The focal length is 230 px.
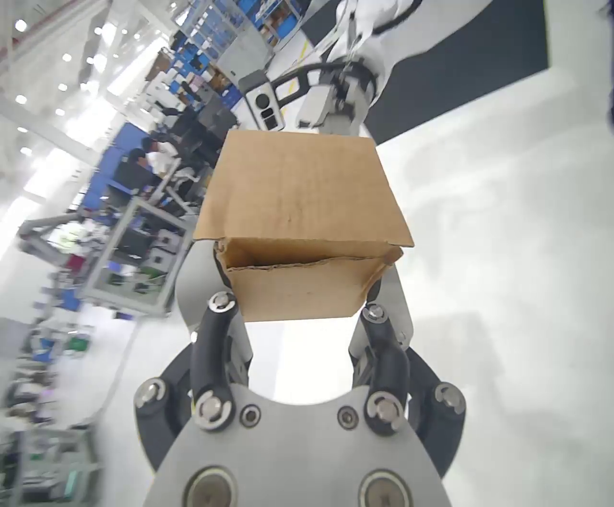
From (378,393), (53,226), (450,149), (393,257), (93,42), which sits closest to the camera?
(378,393)

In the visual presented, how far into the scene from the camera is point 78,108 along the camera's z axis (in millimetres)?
5156

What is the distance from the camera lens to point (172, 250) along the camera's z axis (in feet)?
9.19

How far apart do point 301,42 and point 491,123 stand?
5081 millimetres

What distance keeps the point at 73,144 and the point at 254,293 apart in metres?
7.69

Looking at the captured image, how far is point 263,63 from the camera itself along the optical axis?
15.706ft

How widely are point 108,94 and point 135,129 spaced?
95.8 cm

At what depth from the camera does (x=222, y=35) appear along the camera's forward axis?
4.58 metres

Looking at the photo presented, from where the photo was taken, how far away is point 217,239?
0.285ft

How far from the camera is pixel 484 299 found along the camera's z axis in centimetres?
31.5

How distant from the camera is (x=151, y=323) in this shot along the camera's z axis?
2940mm

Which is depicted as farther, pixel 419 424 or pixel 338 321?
pixel 338 321

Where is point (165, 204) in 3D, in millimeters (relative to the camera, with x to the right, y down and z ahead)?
(-1850, -708, 3123)

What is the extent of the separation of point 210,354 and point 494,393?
14.26 inches

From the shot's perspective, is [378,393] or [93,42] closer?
[378,393]

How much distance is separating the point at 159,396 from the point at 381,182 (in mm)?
122

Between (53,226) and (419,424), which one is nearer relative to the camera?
(419,424)

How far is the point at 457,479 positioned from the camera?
252 millimetres

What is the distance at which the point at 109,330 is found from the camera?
439.6 centimetres

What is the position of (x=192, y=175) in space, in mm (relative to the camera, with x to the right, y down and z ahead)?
(-1405, -1052, 2977)

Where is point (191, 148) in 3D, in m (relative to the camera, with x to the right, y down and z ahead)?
(-1.855, -1.847, 3.874)

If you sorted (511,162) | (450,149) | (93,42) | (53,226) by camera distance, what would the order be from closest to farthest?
(511,162), (450,149), (53,226), (93,42)

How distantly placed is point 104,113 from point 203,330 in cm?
819.3
